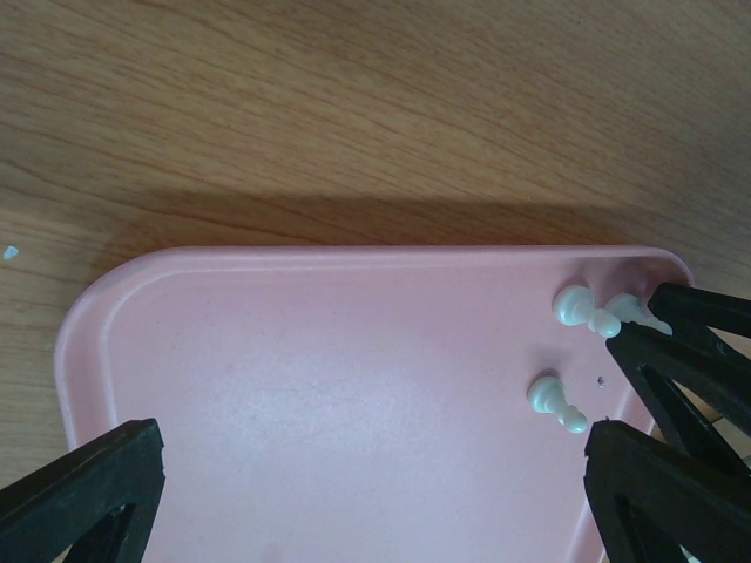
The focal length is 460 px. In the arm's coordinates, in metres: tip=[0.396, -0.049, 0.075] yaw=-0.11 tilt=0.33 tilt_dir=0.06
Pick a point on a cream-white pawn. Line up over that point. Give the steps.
Cream-white pawn: at (624, 305)
Spot straight below the gripper: (316, 326)
Offset right in the image ≈ 0.121 m
Offset up in the image ≈ -0.008 m (measured parallel to the ground, though from here the point appears above the landing spot)
Image right, in the arm's axes = (cos(yaw), sin(yaw)) = (cos(-0.11), sin(-0.11)) = (0.994, -0.110)
Image up, in the arm's axes = (-sin(yaw), cos(yaw)) = (0.110, 0.994)
Move = offset right × image right + offset up × image up = 0.121 × (0.994, -0.110) + (-0.008) × (0.110, 0.994) = (0.119, -0.021) m
New position = tip + move = (0.396, -0.049) + (0.119, -0.021) = (0.515, -0.070) m
Distance to move = √(0.119² + (-0.021)²) = 0.121 m
Lined up before the move (within 0.02 m)? 0.121 ≥ 0.02, so no
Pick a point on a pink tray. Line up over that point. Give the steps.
Pink tray: at (335, 392)
Spot straight below the gripper: (316, 326)
Offset right in the image ≈ 0.005 m
Offset up in the image ≈ -0.027 m
Image right, in the arm's axes = (cos(yaw), sin(yaw)) = (cos(-0.11), sin(-0.11)) = (0.994, -0.110)
Image up, in the arm's axes = (-sin(yaw), cos(yaw)) = (0.110, 0.994)
Move = offset right × image right + offset up × image up = 0.005 × (0.994, -0.110) + (-0.027) × (0.110, 0.994) = (0.002, -0.027) m
New position = tip + move = (0.396, -0.049) + (0.002, -0.027) = (0.398, -0.076) m
Distance to move = √(0.002² + (-0.027)²) = 0.027 m
Lined up before the move (within 0.02 m)? 0.027 ≥ 0.02, so no
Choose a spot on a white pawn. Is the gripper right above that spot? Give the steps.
White pawn: at (575, 307)
Spot straight below the gripper: (316, 326)
Offset right in the image ≈ 0.096 m
Offset up in the image ≈ -0.004 m
Image right, in the arm's axes = (cos(yaw), sin(yaw)) = (cos(-0.11), sin(-0.11)) = (0.994, -0.110)
Image up, in the arm's axes = (-sin(yaw), cos(yaw)) = (0.110, 0.994)
Move = offset right × image right + offset up × image up = 0.096 × (0.994, -0.110) + (-0.004) × (0.110, 0.994) = (0.095, -0.015) m
New position = tip + move = (0.396, -0.049) + (0.095, -0.015) = (0.491, -0.064) m
Distance to move = √(0.095² + (-0.015)²) = 0.096 m
Lined up (within 0.02 m)? 0.096 ≥ 0.02, so no
